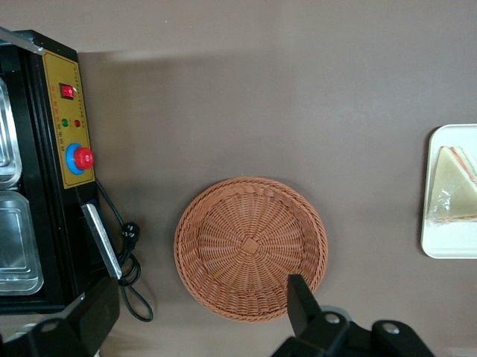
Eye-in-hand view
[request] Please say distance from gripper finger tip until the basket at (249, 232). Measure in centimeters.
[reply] approx. 42.6 centimeters
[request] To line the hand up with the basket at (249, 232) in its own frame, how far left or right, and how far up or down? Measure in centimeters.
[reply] 3.2 centimeters right, 11.8 centimeters down
